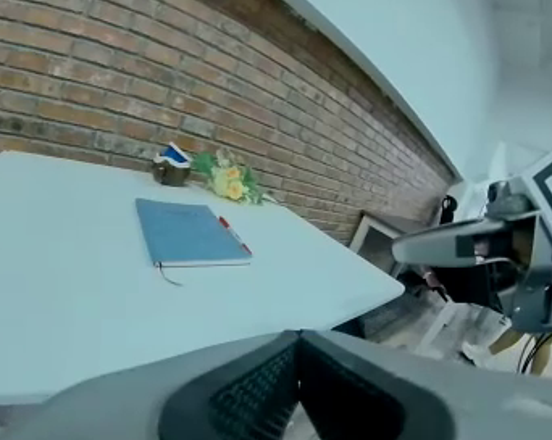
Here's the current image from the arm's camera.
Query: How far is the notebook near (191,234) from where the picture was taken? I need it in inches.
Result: roughly 15.7 in
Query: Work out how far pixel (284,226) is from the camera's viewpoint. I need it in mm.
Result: roughly 630 mm
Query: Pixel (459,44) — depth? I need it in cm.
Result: roughly 123.2 cm
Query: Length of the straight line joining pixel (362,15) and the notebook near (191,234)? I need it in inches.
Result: roughly 40.7 in
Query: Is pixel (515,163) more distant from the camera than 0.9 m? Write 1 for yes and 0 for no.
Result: 1
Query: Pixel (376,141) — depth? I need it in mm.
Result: roughly 1350 mm
